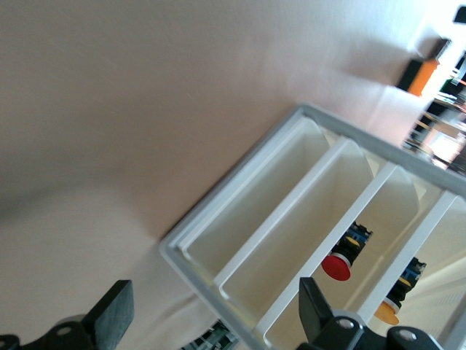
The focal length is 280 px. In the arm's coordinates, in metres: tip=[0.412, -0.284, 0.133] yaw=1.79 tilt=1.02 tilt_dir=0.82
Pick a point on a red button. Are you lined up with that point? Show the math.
Red button: at (338, 264)
Where the gripper would land, going straight down: (103, 158)
Offset right in the image ≈ 0.160 m
Offset up in the image ≈ -0.176 m
Image right, in the arm's axes = (cos(yaw), sin(yaw)) = (cos(1.79), sin(1.79)) = (-0.217, 0.976)
Image up, in the arm's axes = (-sin(yaw), cos(yaw)) = (-0.976, -0.217)
Move = offset right × image right + offset up × image up = 0.160 × (-0.217, 0.976) + (-0.176) × (-0.976, -0.217) = (0.137, 0.194) m
Goal = tip + move = (0.412, -0.284) + (0.137, 0.194) = (0.549, -0.090) m
Distance to move = √(0.137² + 0.194²) = 0.237 m
Lined up (within 0.02 m)? 0.237 ≥ 0.02, so no
